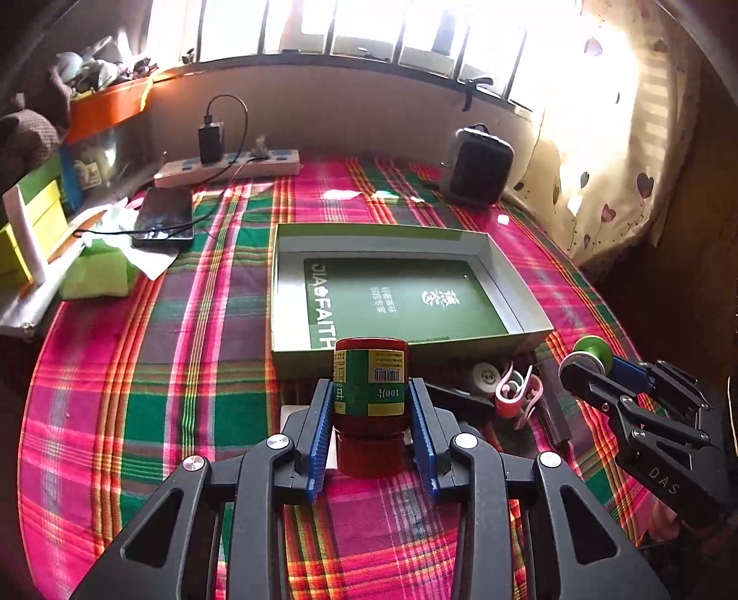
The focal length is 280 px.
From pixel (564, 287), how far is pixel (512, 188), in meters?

Around 0.360 meters.

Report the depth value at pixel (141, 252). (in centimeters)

Around 21.6 centimeters.

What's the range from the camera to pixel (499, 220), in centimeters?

Around 44.5 centimeters.

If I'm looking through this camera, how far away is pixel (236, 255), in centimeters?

Around 26.0 centimeters.

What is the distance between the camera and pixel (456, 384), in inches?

Around 8.2 inches.

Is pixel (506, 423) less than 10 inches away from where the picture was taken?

Yep.

